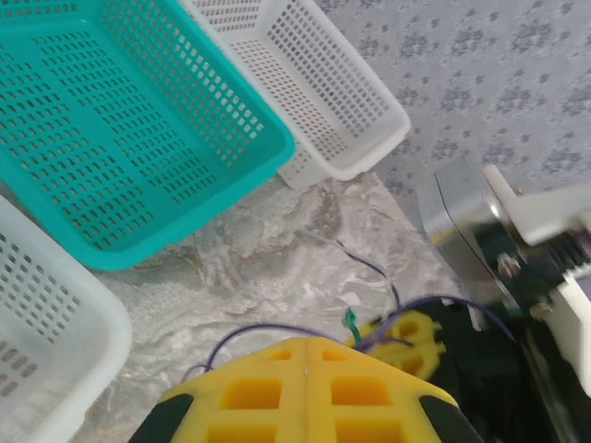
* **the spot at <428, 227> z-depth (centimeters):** 11.7
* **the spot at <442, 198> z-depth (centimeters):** 11.9
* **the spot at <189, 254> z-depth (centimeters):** 40.0
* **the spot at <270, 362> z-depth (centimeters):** 7.6
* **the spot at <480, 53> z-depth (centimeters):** 55.0
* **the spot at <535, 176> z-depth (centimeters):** 56.5
